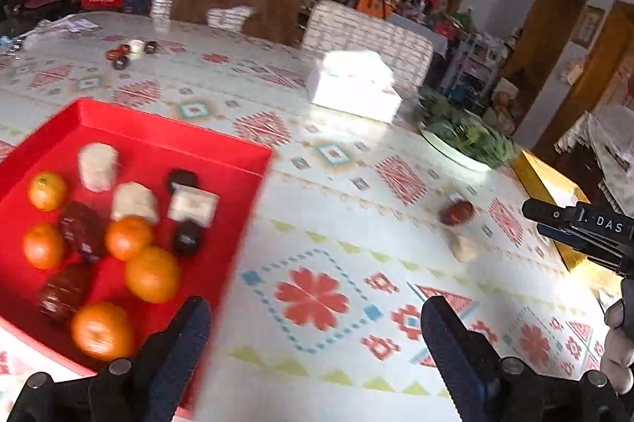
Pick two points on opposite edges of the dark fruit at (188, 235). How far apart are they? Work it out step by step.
Physical size ≈ 2.6 cm
Endpoints: (182, 256), (193, 220)
Size in pixels = √((193 - 182)² + (256 - 220)²) = 38 px
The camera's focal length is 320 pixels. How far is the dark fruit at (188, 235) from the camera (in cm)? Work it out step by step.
Distance = focal length · physical size / size in pixels = 320 · 2.6 / 38 = 21.9 cm
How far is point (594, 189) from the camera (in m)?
1.251
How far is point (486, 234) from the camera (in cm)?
38.1
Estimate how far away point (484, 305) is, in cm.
28.6
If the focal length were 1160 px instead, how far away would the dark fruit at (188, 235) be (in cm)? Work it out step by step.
Distance = focal length · physical size / size in pixels = 1160 · 2.6 / 38 = 79.4 cm
